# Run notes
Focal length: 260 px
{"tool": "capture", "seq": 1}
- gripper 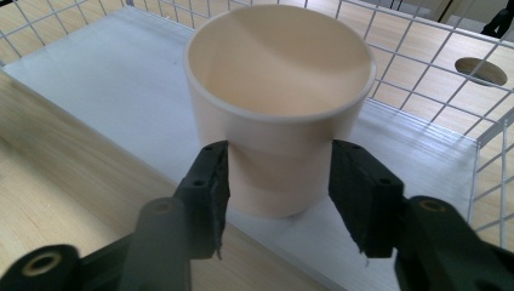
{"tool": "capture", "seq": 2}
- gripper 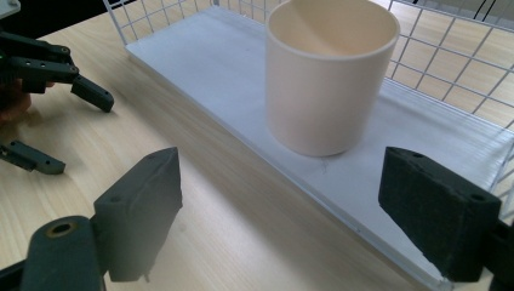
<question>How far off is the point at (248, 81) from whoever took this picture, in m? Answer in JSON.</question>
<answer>{"answer_m": 0.276}</answer>
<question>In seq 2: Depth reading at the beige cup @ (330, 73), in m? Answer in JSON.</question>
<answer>{"answer_m": 0.144}</answer>
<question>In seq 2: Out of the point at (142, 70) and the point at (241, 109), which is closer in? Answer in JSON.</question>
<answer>{"answer": "point at (241, 109)"}</answer>
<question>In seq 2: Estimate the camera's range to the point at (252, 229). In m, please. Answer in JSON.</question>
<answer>{"answer_m": 0.191}</answer>
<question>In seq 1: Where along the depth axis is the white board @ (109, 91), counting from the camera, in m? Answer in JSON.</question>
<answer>{"answer_m": 0.229}</answer>
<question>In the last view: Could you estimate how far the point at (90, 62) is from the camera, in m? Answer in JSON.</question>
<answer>{"answer_m": 0.345}</answer>
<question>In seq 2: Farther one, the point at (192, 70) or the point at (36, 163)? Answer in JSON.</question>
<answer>{"answer": "point at (192, 70)"}</answer>
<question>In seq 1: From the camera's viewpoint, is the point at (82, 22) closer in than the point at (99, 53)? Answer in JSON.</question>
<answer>{"answer": false}</answer>
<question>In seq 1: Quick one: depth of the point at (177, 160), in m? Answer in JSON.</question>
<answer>{"answer_m": 0.187}</answer>
